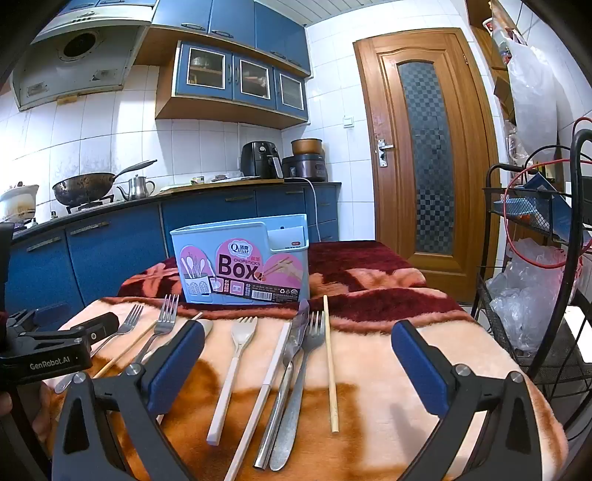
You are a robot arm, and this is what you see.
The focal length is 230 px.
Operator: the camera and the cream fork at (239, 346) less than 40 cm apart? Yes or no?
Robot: yes
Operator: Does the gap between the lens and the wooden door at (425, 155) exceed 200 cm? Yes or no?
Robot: no
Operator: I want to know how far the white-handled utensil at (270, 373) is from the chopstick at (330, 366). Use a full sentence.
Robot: From the white-handled utensil at (270, 373) to the chopstick at (330, 366) it is 4.8 cm.
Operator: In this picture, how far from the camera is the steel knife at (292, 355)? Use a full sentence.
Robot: The range from the camera to the steel knife at (292, 355) is 18.5 cm.
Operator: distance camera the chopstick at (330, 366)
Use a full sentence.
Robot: In camera coordinates, the chopstick at (330, 366) has a depth of 16.7 cm.
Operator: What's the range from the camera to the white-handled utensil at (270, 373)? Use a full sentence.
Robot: Looking through the camera, the white-handled utensil at (270, 373) is about 16.3 cm away.
